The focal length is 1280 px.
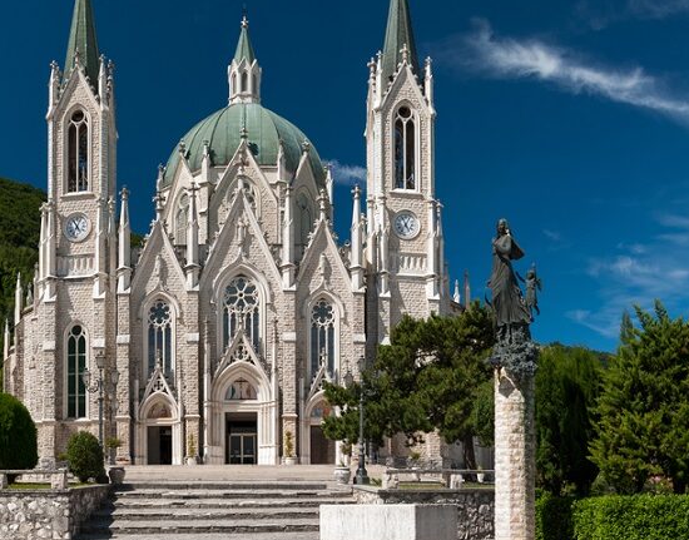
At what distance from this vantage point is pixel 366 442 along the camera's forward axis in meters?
52.4

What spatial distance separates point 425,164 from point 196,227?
11.6 metres

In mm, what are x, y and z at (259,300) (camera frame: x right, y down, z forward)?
(-3998, 1421, 60387)

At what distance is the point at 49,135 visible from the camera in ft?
205

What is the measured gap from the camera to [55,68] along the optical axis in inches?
2475

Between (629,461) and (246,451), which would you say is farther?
(246,451)

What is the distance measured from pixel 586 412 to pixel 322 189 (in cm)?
3558

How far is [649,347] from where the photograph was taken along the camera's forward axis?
32.2 metres

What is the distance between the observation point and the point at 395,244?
61.1 meters

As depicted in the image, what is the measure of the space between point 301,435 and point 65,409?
35.9 ft

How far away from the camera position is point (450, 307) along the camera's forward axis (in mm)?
63880

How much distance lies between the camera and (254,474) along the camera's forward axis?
45.6 m

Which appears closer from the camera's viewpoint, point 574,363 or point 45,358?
point 574,363

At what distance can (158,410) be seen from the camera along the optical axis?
59.2m

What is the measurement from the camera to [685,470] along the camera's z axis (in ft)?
103

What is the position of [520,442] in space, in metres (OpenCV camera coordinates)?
(4.01, 3.94, 29.06)

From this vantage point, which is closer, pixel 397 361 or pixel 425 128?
pixel 397 361

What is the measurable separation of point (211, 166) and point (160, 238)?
8.15 metres

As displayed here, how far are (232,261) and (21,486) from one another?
81.9 feet

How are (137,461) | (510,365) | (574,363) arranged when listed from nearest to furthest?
(510,365)
(574,363)
(137,461)

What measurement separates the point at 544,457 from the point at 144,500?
12.5 meters

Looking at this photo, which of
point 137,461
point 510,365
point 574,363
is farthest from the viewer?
point 137,461

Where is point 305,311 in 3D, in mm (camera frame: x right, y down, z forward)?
(-1857, 1946, 60093)
